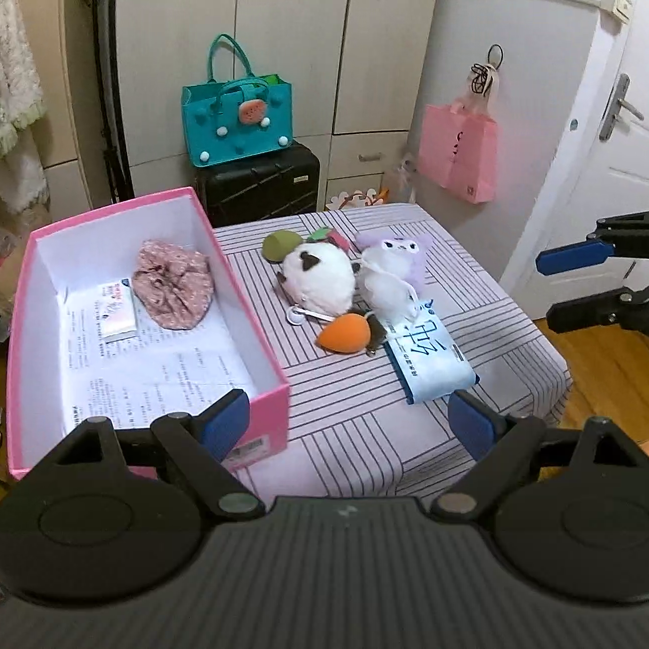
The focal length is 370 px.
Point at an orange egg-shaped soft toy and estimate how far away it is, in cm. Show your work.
Pixel: (347, 334)
Edge pixels: (319, 333), (370, 333)
Apparent size = 370 − 319 = 51 px
Actual size ≈ 5.0 cm
Distance from the camera = focal length × actual size / apparent size = 370 × 5.0 / 51 = 36.3 cm
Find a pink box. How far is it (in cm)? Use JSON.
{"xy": [79, 253], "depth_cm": 33.8}
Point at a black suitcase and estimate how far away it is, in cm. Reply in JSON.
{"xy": [278, 183], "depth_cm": 96.7}
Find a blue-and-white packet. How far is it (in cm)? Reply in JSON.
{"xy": [431, 366], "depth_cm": 36.1}
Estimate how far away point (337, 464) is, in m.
0.292
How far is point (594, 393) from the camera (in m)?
1.146
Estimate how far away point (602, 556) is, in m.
0.034
